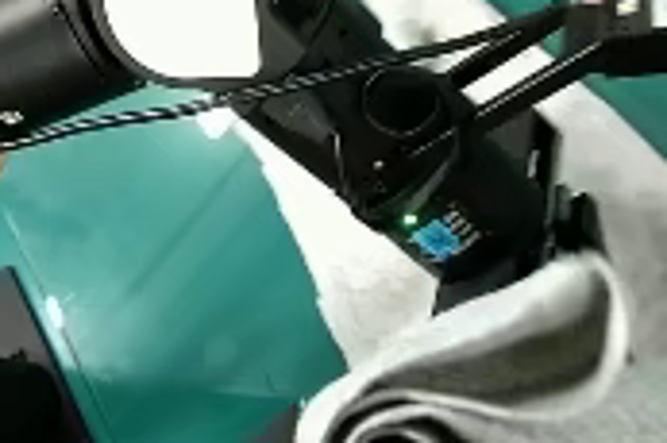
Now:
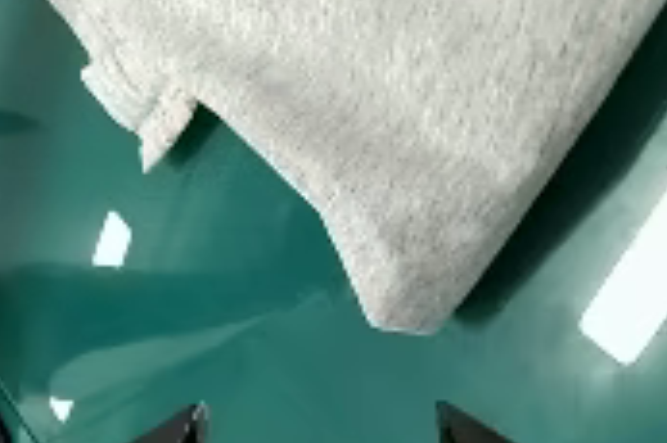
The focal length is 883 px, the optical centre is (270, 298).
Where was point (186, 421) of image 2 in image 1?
on the gripper
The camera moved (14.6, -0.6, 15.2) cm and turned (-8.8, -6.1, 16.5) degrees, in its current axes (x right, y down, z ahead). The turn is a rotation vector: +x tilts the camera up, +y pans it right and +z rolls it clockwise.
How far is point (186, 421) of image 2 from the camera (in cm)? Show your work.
Match in image 1: it moves with the camera, so can't triangulate
Depth ≈ 15.6 cm
